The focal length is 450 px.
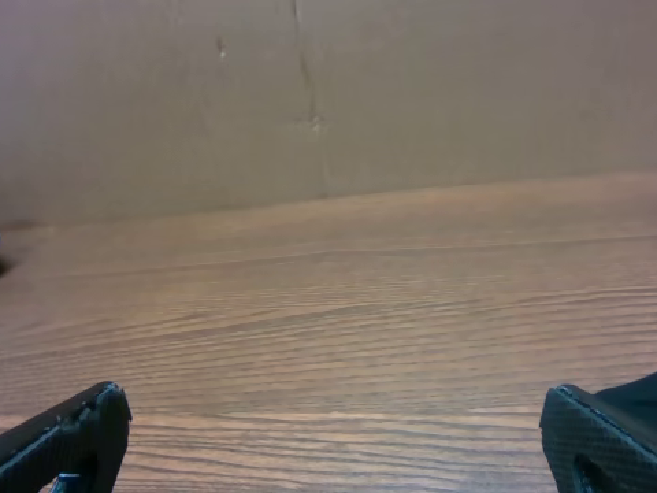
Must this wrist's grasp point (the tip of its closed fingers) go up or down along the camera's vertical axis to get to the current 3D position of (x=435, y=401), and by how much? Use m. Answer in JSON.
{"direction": "down", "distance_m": 0.073}

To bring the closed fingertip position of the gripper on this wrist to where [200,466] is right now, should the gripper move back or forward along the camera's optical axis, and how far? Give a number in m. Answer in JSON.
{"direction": "forward", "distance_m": 0.197}

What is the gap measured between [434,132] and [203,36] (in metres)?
0.313

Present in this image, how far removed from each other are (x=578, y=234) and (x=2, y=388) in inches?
22.34

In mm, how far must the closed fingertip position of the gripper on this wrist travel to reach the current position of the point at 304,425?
231

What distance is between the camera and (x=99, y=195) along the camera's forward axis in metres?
0.679

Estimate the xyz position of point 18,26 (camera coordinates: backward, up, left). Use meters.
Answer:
(-0.564, 0.280, 0.395)

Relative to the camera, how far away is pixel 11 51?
1.910 feet

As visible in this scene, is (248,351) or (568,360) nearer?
(568,360)

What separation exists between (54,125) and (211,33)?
0.903 feet

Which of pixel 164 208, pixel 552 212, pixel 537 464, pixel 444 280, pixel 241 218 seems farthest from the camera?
pixel 164 208

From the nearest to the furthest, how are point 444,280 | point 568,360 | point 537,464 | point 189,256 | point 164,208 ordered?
point 537,464 → point 568,360 → point 444,280 → point 189,256 → point 164,208

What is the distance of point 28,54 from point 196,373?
504 mm

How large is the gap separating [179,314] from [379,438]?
250mm

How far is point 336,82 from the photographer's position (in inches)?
21.90

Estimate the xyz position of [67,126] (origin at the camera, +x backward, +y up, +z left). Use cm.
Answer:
(-62.8, 17.0, 36.9)

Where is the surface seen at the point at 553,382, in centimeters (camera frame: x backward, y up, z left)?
(-30.2, -9.4, -15.5)

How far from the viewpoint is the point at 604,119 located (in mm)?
538

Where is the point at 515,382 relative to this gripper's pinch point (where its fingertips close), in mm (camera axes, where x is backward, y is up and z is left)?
(-213, -61, -130)

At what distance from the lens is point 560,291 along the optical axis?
0.383 meters

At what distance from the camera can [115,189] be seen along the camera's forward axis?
67.1cm

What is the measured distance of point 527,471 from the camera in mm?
252

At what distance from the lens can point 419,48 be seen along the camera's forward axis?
0.525 m

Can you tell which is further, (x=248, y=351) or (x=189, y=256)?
(x=189, y=256)

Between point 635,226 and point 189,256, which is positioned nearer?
point 635,226

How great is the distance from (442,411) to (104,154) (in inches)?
22.93

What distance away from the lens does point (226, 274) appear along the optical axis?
0.501 m
